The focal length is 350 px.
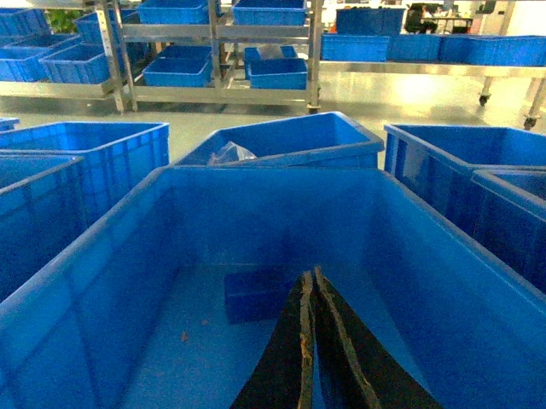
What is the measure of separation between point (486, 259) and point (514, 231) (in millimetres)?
186

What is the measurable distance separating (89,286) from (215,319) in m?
0.188

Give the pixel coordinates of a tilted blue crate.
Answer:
(290, 141)

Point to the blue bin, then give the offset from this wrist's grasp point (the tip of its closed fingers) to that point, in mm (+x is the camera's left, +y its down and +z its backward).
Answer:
[103, 282], offset (156, 36, -186)

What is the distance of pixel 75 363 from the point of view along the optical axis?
241mm

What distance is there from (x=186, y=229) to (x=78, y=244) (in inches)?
9.96

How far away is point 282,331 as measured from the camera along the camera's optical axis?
0.076 m

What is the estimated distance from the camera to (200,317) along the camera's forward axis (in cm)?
42.5

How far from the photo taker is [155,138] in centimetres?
85.7

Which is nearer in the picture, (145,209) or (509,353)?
(509,353)

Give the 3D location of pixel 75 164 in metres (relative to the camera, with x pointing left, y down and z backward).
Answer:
(0.311, -0.074, -0.521)

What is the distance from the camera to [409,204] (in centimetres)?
37.3

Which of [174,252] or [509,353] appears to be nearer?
[509,353]

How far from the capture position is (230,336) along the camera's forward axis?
398mm

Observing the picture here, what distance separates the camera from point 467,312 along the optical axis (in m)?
0.267

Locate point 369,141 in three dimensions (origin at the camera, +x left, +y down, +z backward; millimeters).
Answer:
(-134, -107, -519)

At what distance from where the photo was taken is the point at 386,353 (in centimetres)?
7.1

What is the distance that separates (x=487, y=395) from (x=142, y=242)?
34.1 cm

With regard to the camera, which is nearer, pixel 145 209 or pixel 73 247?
pixel 73 247
